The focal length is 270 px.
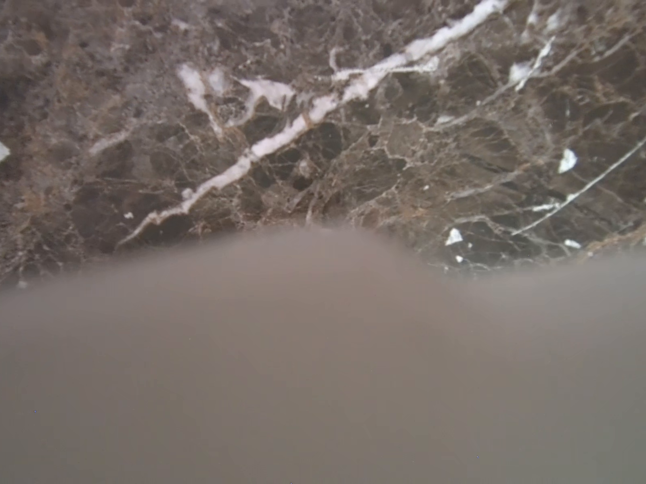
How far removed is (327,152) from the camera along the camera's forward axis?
11.0cm

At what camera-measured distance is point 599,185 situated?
0.115 meters

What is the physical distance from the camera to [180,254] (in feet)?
0.374

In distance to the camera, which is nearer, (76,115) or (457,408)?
(457,408)

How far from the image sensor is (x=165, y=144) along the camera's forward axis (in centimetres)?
10.7

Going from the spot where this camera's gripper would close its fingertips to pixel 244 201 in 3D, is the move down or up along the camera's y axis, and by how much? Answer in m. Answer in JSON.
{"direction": "up", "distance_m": 0.067}

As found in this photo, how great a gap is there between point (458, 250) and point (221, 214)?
10.2 centimetres

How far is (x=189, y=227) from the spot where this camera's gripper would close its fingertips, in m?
0.079

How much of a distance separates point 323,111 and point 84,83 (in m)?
0.093

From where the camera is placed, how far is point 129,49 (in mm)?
101

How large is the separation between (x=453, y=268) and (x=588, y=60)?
0.291ft

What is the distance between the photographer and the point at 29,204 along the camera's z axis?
0.109 m

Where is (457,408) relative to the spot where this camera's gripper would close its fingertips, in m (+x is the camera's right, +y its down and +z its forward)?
(0.043, -0.006, -0.014)

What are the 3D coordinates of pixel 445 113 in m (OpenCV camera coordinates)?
(0.048, -0.047, 0.108)

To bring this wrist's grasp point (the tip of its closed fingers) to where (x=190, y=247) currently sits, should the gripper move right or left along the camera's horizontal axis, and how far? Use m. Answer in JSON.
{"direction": "left", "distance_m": 0.053}

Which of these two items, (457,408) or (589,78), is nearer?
(457,408)

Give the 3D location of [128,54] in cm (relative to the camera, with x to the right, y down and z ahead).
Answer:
(-7.4, -6.7, 10.1)

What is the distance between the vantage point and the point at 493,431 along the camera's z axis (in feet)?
0.369

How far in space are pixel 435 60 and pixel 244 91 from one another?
74 millimetres

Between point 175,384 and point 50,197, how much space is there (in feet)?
0.298

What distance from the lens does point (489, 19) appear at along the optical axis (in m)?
0.103

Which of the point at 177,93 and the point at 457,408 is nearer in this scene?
the point at 457,408

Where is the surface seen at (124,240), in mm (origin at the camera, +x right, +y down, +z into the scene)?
(-84, 0, 113)

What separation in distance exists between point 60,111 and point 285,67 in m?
0.090

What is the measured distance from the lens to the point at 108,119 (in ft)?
0.343
